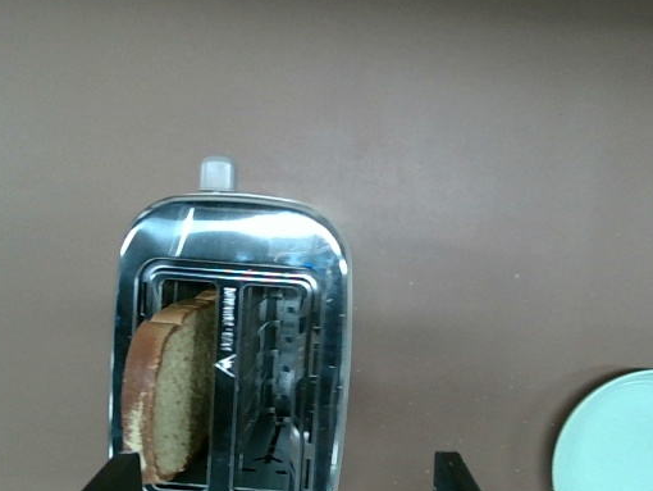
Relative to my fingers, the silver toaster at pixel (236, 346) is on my left.
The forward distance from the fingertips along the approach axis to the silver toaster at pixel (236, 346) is 6 inches.
